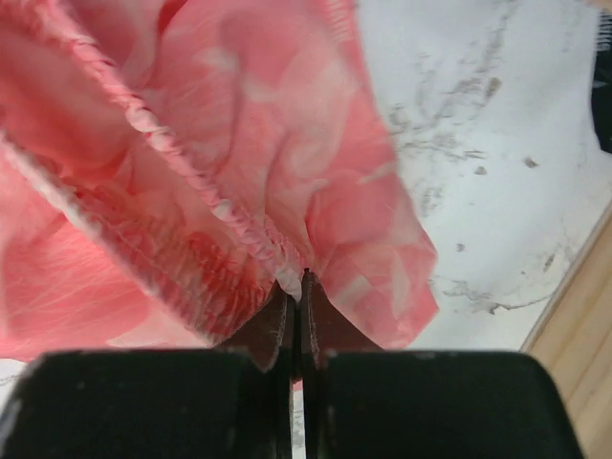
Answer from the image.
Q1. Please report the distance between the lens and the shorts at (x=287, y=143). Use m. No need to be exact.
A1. Seen from the camera, the shorts at (x=287, y=143) lies at a depth of 0.18m.

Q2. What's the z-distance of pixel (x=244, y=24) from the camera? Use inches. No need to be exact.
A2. In camera coordinates, pixel (x=244, y=24) has a depth of 6in.

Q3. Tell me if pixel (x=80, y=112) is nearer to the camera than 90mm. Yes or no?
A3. No

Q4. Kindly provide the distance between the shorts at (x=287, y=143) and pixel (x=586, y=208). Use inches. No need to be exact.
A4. Between the shorts at (x=287, y=143) and pixel (x=586, y=208), the distance is 9in.

